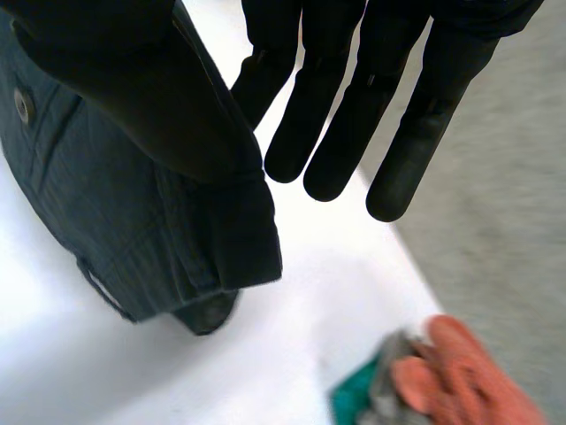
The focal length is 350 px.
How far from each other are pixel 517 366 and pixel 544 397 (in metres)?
0.063

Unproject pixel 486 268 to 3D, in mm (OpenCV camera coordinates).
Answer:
(392, 112, 655)

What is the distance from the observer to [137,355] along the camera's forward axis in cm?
30.6

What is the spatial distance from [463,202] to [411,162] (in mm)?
621

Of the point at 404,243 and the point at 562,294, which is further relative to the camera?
the point at 404,243

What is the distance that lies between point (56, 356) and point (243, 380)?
0.175m

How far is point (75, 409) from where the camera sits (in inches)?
10.28

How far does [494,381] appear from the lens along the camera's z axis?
325 mm

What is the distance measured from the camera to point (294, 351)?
0.417 m

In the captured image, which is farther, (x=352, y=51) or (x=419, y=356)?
(x=352, y=51)

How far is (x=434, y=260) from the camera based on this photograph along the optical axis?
0.716m

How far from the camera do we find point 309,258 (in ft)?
1.697

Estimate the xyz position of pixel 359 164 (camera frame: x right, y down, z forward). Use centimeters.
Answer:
(17.9, -10.2, 78.6)

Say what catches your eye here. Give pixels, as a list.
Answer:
- garment (133,222)

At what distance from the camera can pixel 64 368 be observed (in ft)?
0.882

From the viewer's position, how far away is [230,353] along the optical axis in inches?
14.29

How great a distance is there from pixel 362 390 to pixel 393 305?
0.243 metres

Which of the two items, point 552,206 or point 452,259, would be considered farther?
point 452,259
